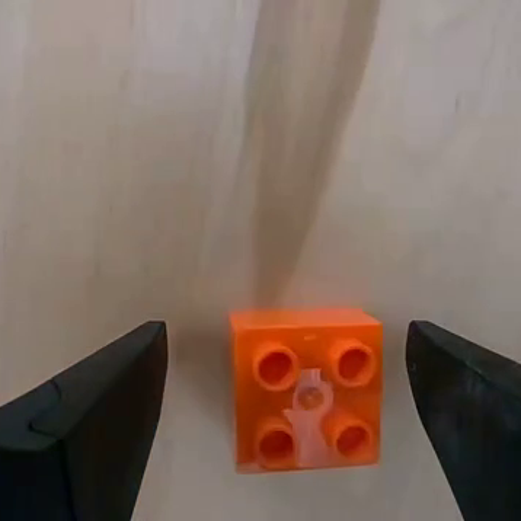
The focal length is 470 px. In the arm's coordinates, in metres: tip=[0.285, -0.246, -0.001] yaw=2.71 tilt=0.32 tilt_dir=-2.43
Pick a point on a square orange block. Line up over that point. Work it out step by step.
Square orange block: at (306, 389)
Going straight down, the gripper lands at: (292, 345)
Offset right in the picture ≈ 0.001 m
Offset up in the picture ≈ -0.006 m
Picture right, in the arm's axes = (cos(yaw), sin(yaw)) = (cos(2.71), sin(2.71)) = (-0.908, 0.418)
Picture up, in the arm's axes = (-sin(yaw), cos(yaw)) = (-0.418, -0.908)
Move = offset right × picture right + offset up × picture up = 0.001 × (-0.908, 0.418) + (-0.006) × (-0.418, -0.908) = (0.002, 0.006) m
New position = tip + move = (0.285, -0.246) + (0.002, 0.006) = (0.287, -0.240) m
Length of the move = √(0.002² + 0.006²) = 0.006 m
Lined up to begin with (within 0.02 m)? 0.006 < 0.02, so yes
